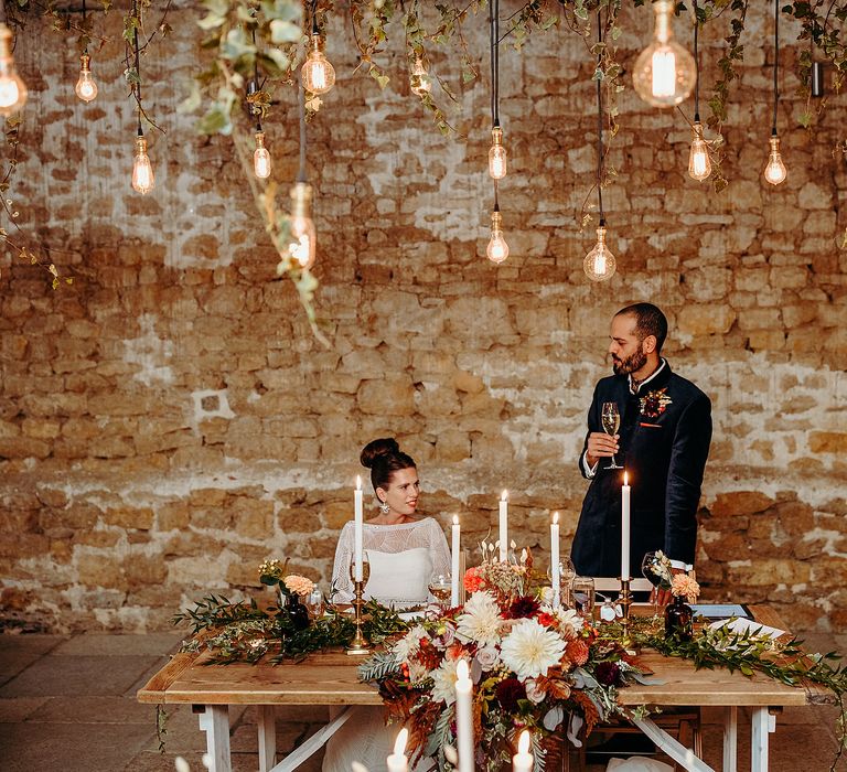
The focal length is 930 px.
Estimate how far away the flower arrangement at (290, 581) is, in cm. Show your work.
Endpoints: (259, 566), (311, 594)
Actual size ~ 19.2 cm
Size in the image = sqrt((311 - 259)**2 + (594 - 566)**2) = 59 px
Distance = focal length * actual size / size in the image = 930 * 19.2 / 59 = 302.6 cm
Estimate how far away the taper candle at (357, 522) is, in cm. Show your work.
Endpoints: (358, 475), (358, 582)
Actual size ~ 34.1 cm
Size in the image = 582 - 475 = 107 px
Distance = focal length * actual size / size in the image = 930 * 34.1 / 107 = 296.4 cm
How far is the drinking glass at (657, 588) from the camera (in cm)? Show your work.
Endpoints: (652, 552), (660, 616)
Actual size ~ 20.8 cm
Size in the image = sqrt((660 - 652)**2 + (616 - 552)**2) = 64 px
Distance = focal length * actual size / size in the image = 930 * 20.8 / 64 = 302.2 cm
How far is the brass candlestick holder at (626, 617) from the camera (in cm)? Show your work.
Endpoints: (622, 580), (630, 652)
Actual size ~ 23.0 cm
Size in the image = sqrt((630 - 622)**2 + (652 - 580)**2) = 72 px
Distance = focal length * actual size / size in the image = 930 * 23.0 / 72 = 297.1 cm
